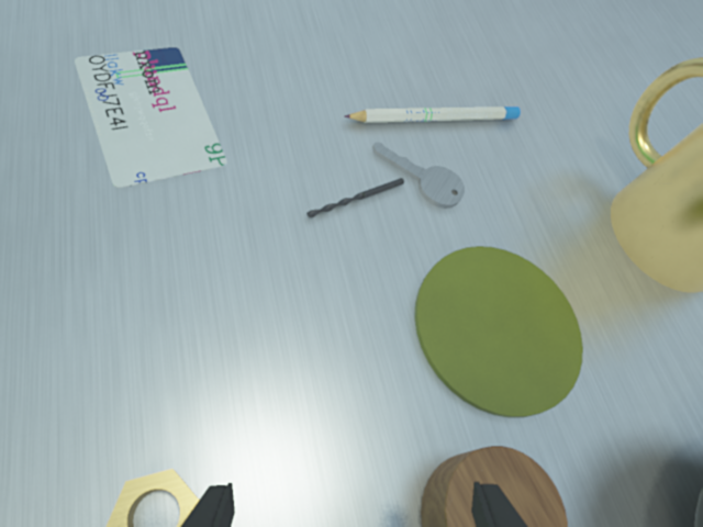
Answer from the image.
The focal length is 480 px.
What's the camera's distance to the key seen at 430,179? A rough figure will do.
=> 27cm
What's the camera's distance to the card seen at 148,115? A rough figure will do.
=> 25cm
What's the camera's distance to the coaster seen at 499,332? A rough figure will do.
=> 23cm
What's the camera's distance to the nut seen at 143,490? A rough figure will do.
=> 16cm
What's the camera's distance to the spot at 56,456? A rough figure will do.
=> 17cm
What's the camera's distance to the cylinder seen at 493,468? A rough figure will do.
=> 18cm
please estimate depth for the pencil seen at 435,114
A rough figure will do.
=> 29cm
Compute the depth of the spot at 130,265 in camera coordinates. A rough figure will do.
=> 21cm
